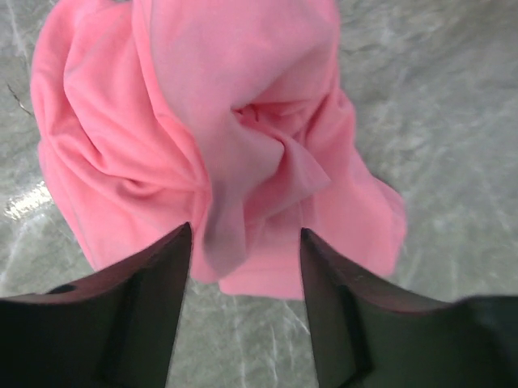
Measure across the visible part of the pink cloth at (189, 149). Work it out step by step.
Physical size ~ 21.6 cm
Edges: (39, 149), (354, 149)
Size in the image = 354 - 39 = 315 px
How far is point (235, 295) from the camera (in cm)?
26.0
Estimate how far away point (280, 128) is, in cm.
20.9
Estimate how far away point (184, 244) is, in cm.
13.4
